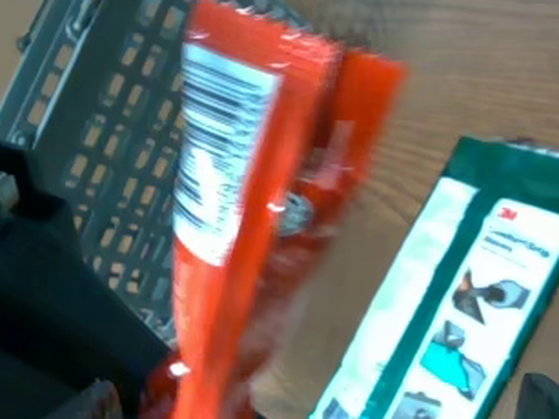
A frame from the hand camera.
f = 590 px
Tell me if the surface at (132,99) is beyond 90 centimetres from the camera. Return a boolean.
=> False
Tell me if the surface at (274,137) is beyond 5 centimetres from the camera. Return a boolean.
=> True
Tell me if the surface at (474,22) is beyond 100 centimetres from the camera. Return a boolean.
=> False
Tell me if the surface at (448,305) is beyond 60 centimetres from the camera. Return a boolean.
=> False
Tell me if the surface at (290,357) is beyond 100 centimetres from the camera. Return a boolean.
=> False
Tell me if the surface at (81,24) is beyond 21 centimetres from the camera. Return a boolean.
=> True
